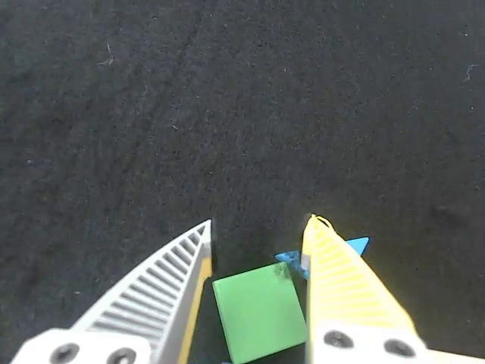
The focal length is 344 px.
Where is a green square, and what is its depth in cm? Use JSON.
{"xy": [257, 311], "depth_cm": 14.9}
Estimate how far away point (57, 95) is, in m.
0.18
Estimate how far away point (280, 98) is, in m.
0.20
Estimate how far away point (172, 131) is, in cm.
18.3
